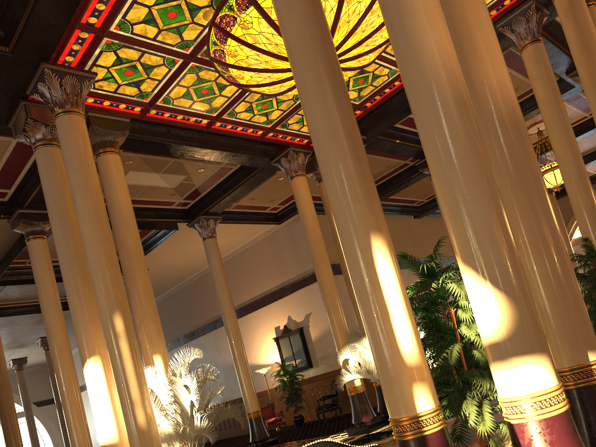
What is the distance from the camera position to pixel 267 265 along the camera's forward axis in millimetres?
16963

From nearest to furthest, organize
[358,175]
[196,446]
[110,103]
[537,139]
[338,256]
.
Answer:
[358,175] → [196,446] → [110,103] → [338,256] → [537,139]

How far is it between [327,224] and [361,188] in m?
12.1

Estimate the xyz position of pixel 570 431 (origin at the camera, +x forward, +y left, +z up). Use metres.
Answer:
(2.53, -1.48, -1.11)

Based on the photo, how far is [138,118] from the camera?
900cm

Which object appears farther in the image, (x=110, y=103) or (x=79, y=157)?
(x=110, y=103)

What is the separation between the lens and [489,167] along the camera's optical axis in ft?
9.85

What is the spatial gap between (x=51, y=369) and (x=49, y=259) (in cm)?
1280

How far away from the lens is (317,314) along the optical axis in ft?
50.2

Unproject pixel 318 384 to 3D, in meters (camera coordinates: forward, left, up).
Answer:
(15.19, -0.66, -4.88)

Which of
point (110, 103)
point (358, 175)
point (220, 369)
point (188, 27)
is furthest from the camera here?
point (220, 369)

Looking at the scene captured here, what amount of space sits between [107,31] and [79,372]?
25006mm

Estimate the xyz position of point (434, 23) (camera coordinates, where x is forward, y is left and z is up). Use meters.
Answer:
(3.23, -0.80, 1.16)

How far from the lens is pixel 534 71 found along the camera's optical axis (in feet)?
27.1

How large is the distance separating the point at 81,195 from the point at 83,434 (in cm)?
511

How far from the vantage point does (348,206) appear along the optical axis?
3.56m

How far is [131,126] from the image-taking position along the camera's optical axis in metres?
9.05

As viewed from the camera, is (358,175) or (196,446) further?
(196,446)

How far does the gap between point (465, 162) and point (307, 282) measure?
1282 cm

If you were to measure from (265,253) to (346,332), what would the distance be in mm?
7464

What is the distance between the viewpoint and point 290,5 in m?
4.01

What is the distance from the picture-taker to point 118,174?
808 centimetres

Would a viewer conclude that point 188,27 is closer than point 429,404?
No
